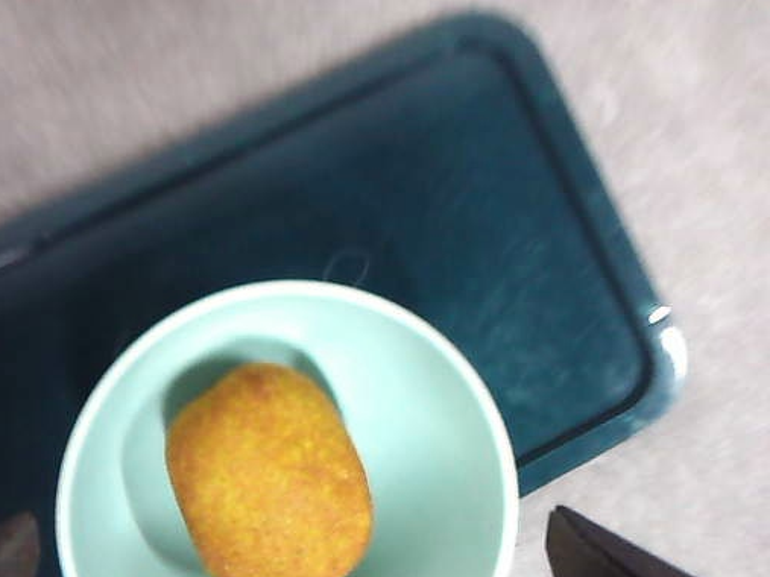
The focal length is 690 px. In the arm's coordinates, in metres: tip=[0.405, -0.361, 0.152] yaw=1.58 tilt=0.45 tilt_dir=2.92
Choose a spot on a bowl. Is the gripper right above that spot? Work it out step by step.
Bowl: pixel (442, 559)
Where the gripper would land: (271, 488)
Error right in the picture ≈ 0.053 m
Error up in the picture ≈ -0.022 m
Picture right, in the arm's axes = (cos(yaw), sin(yaw)) = (cos(1.58), sin(1.58)) = (-0.009, 1.000)
Picture up, in the arm's axes = (-sin(yaw), cos(yaw)) = (-1.000, -0.009)
Move = error right × picture right + error up × picture up = 0.053 × (-0.009, 1.000) + (-0.022) × (-1.000, -0.009) = (0.022, 0.053) m
New position = tip + move = (0.405, -0.361) + (0.022, 0.053) = (0.427, -0.308) m
Length of the move = √(0.022² + 0.053²) = 0.057 m
Lined up (within 0.02 m)? 0.057 ≥ 0.02, so no
